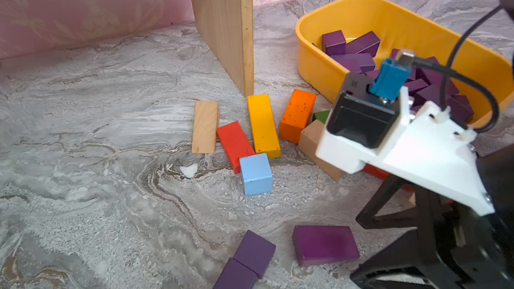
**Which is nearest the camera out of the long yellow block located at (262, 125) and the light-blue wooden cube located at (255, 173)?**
light-blue wooden cube

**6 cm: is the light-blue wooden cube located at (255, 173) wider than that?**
No.

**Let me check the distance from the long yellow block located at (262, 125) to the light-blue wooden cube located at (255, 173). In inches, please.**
3.0

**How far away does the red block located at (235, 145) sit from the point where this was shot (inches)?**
12.1

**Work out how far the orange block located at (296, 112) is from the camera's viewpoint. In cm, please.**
31.2

